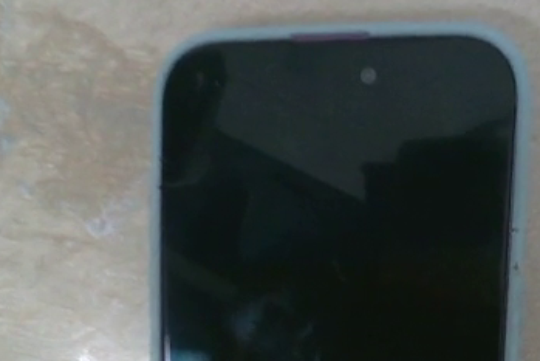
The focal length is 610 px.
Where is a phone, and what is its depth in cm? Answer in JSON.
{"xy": [339, 205], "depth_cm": 12.3}
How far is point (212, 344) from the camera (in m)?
0.133
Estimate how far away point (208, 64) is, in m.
0.125
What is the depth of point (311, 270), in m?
0.126
